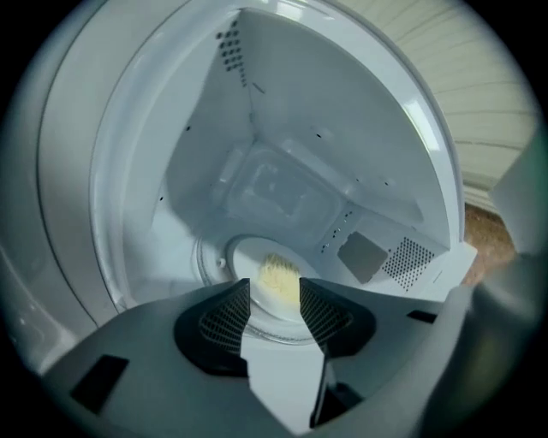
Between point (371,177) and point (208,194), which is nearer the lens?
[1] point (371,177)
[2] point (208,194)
1
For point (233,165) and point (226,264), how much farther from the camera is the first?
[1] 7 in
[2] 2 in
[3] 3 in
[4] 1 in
3
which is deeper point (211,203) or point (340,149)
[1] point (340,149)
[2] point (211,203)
2
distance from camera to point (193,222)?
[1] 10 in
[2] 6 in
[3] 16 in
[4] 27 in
2
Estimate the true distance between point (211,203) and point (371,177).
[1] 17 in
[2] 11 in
2
